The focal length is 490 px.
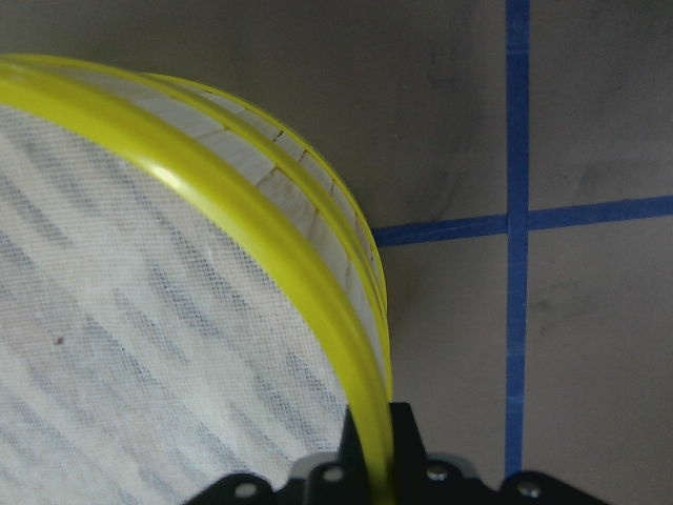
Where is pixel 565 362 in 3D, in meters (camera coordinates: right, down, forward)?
(0.119, 0.061, 0.261)

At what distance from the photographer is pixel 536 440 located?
27.9 cm

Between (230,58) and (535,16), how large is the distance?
0.130 m

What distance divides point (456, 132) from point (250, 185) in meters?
0.142

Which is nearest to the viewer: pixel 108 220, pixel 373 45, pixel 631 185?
pixel 108 220

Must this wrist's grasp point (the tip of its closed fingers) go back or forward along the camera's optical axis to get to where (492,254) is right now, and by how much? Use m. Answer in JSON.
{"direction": "forward", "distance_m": 0.079}

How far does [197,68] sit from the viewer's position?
0.690ft

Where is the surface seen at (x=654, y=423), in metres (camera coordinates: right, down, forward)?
(0.177, 0.099, 0.274)

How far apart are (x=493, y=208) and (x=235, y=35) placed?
14.0 centimetres

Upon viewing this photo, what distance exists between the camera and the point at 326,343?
0.346 feet

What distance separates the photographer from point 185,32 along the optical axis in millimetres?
205

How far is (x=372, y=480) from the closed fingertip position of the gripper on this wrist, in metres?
0.040

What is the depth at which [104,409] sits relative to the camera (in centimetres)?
16.0

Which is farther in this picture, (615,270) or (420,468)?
(615,270)

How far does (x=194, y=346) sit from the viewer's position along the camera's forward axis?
0.150 meters

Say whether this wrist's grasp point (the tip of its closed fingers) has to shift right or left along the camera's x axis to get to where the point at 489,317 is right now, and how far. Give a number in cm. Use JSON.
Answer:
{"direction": "right", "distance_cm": 6.5}

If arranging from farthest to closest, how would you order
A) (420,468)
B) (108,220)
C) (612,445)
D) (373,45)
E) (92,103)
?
(612,445) → (373,45) → (108,220) → (420,468) → (92,103)

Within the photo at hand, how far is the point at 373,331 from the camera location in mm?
121

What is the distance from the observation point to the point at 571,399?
0.882ft

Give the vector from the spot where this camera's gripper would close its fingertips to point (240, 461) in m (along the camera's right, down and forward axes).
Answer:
(-0.045, 0.012, 0.004)

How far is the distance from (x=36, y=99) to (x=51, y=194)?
4.9 cm

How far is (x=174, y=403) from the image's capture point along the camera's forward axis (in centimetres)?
15.8

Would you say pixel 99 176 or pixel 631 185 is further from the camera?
pixel 631 185

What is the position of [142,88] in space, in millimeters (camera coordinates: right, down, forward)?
(-47, -38, 114)

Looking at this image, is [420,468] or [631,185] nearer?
[420,468]

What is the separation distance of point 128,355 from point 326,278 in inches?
3.34

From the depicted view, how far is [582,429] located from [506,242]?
4.99 inches
